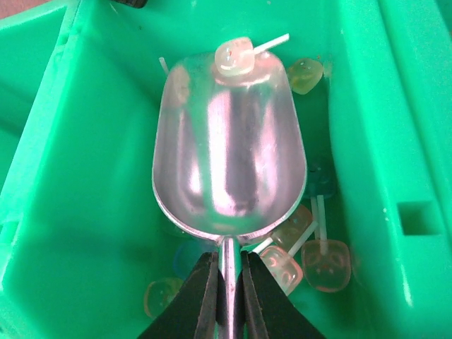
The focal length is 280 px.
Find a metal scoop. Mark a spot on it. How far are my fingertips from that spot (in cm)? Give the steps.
Where the fingertips would meet: pixel (229, 268), depth ≈ 9.5 cm
Metal scoop: pixel (229, 167), depth ≈ 11.2 cm
Forward = object depth - fingertip depth = 11.2 - 9.5 = 1.7 cm
Right of the fingertips ≈ 0.1 cm
Down from the fingertips ≈ -3.5 cm
Total distance = √(forward² + right² + down²) = √(1.7² + 0.1² + (-3.5)²) = 3.9 cm
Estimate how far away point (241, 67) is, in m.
0.129
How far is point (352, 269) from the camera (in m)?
0.117
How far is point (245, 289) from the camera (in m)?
0.072
